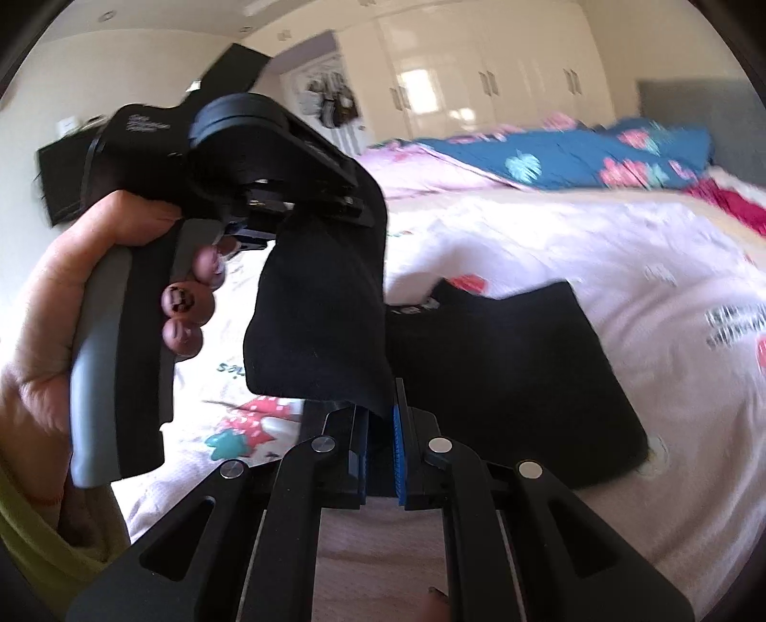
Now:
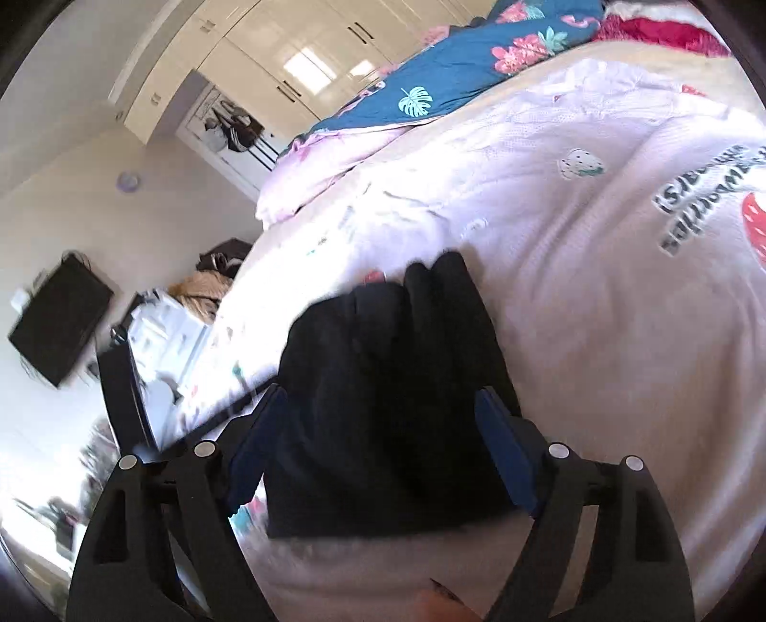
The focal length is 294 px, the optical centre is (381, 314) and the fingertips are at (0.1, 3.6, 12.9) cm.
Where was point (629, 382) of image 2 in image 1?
[682, 408]
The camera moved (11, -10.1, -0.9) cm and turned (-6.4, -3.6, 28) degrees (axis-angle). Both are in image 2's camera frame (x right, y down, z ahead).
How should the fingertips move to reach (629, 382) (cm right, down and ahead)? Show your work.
Same point in image 1: (682, 408)
Lens distortion: too large to triangulate
Depth: about 12.0 cm
Right of the camera: about 14.2 cm
Down from the camera: about 3.9 cm
From the fingertips = (right, down, depth) - fingertips = (14.2, 3.9, 12.0) - (0.1, 3.6, 12.9) = (14.1, 0.3, -0.9) cm
Between the fingers? no
